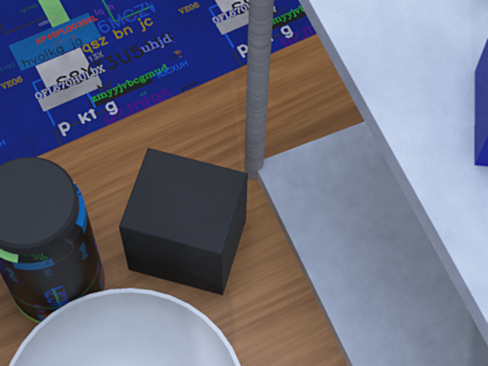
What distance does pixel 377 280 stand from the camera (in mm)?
805

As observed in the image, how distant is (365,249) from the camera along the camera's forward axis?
2.675 ft

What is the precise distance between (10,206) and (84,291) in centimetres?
11.0

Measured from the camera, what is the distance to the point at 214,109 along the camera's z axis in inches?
34.83

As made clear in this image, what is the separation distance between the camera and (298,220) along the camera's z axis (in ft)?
2.708

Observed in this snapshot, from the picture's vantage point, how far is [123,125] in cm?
87.7

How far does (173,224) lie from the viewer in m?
0.748

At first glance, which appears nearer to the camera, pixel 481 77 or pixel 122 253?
pixel 481 77

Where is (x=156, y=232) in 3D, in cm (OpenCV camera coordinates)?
(-6.1, 3.4, 74.5)

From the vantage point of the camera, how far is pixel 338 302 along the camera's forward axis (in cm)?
79.6

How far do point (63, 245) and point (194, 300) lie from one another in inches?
6.11

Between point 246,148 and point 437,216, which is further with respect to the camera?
point 246,148

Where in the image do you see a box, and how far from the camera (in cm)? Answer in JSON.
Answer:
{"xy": [184, 220], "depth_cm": 74.9}

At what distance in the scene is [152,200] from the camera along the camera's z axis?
756 millimetres

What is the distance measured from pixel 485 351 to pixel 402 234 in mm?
107

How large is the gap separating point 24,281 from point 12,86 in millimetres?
936

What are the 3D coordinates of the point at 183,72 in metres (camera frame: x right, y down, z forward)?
(-0.091, -0.166, 1.618)
